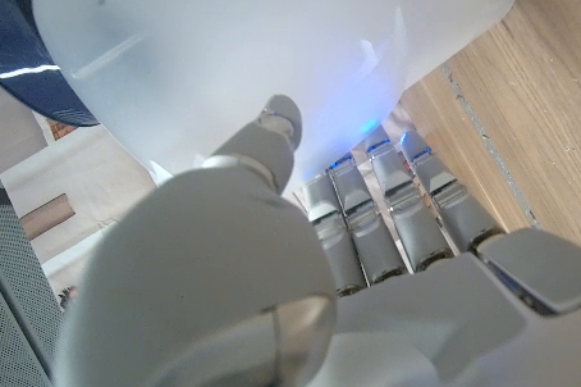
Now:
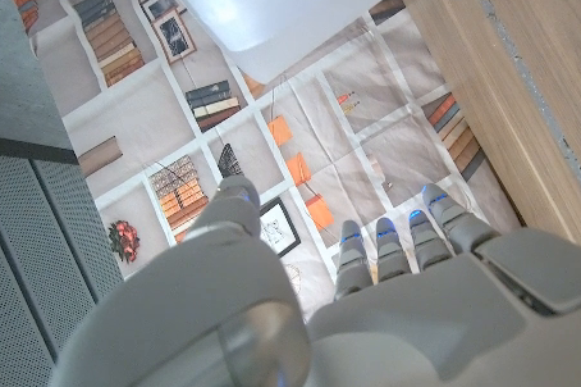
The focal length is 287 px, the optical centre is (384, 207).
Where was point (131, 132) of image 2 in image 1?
[84, 188]
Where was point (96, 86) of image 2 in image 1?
[41, 139]
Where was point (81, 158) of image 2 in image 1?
[24, 219]
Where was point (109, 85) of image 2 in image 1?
[57, 137]
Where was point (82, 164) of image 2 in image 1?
[26, 226]
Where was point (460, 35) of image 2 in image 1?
[429, 99]
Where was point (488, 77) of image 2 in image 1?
[458, 141]
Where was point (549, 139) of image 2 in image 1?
[517, 206]
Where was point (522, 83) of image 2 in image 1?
[491, 157]
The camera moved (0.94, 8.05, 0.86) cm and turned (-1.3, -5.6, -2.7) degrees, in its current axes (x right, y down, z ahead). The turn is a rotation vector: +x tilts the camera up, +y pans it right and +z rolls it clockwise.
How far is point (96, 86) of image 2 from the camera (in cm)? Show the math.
Same point in image 1: (41, 139)
Lens distortion: small, but non-square pixels can throw off triangulation
Depth: about 68.4 cm
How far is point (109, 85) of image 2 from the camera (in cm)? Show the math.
Same point in image 1: (57, 137)
Lens distortion: small, but non-square pixels can throw off triangulation
Depth: about 68.1 cm
